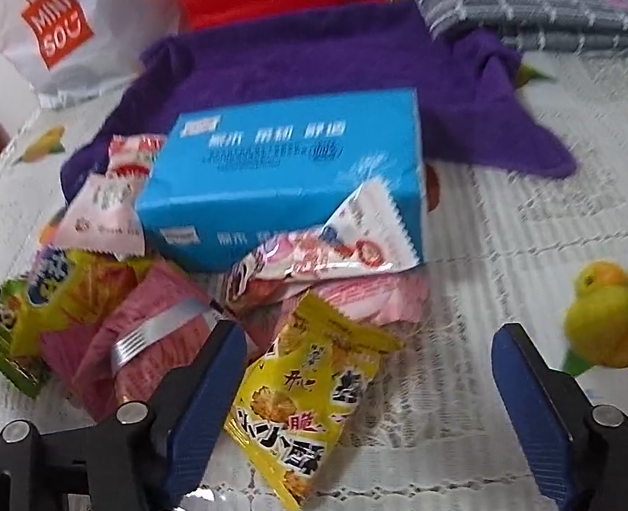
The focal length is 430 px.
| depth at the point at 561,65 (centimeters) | 31.6 |
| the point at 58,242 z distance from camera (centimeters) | 21.0 |
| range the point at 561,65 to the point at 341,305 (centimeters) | 31.5 |
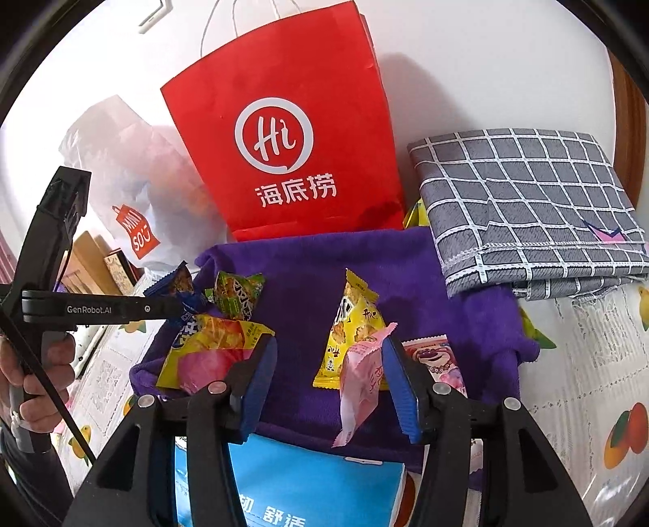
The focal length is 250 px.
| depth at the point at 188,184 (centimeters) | 29.7 |
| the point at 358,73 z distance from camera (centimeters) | 16.1 |
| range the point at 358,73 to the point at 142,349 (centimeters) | 41.3 |
